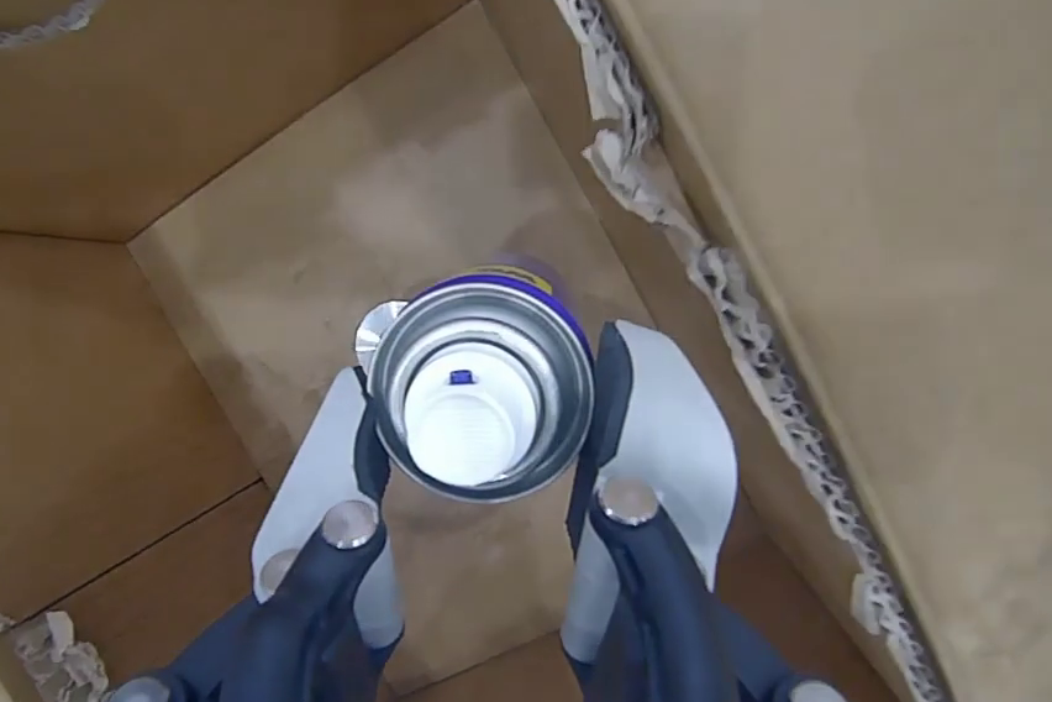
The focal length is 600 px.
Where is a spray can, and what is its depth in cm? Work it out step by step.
Position in the image: (477, 371)
Edge pixels: (377, 422), (590, 351)
Size in the image = sqrt((590 - 377)^2 + (422 - 351)^2) = 225 px
Actual size: about 4.1 cm
Depth = focal length * actual size / size in the image = 600 * 4.1 / 225 = 10.9 cm
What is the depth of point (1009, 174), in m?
0.097
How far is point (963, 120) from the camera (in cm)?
9.7
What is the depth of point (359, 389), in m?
0.113
